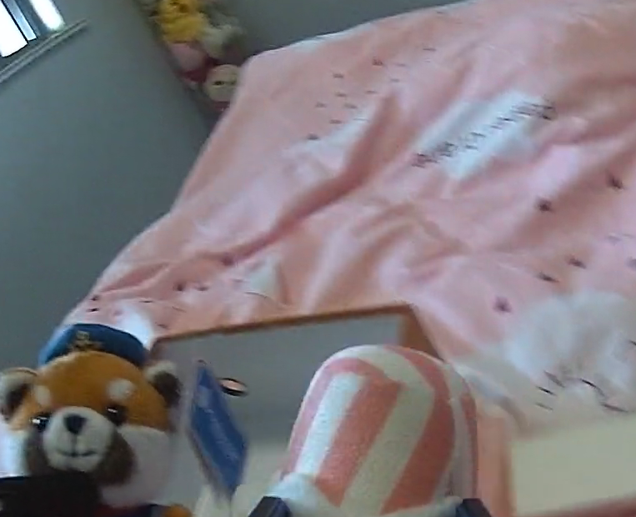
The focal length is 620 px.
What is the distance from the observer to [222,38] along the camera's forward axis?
2072 millimetres

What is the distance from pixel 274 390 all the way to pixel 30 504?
1.009 feet

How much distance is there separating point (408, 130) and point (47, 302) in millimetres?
1292

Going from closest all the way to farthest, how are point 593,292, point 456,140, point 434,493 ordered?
point 434,493 → point 593,292 → point 456,140

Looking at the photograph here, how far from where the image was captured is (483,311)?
18.57 inches

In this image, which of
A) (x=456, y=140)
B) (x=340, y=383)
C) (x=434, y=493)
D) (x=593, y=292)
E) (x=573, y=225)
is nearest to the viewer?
(x=434, y=493)

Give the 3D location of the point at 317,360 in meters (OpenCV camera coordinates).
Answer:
(-0.001, 0.071, 0.435)

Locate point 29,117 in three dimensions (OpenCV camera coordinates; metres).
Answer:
(-0.841, -0.440, 1.663)

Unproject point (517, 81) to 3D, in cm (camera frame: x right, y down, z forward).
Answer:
(22.2, -21.0, 67.4)

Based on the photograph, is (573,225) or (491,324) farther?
(573,225)

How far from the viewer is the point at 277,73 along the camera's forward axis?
1148 mm

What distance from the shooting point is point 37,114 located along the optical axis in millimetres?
1690

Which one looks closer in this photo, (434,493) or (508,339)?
(434,493)

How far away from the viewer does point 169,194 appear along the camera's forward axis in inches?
82.96

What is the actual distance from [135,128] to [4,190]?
0.539 metres

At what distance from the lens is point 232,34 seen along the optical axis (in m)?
2.090

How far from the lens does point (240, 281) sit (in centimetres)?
69.6

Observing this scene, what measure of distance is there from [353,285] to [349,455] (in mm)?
459

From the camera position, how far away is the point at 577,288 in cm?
45.1

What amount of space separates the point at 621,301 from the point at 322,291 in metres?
0.285

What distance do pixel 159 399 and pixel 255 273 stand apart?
43.5 centimetres

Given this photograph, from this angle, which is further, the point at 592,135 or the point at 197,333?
the point at 592,135

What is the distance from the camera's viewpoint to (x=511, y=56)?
0.698 m
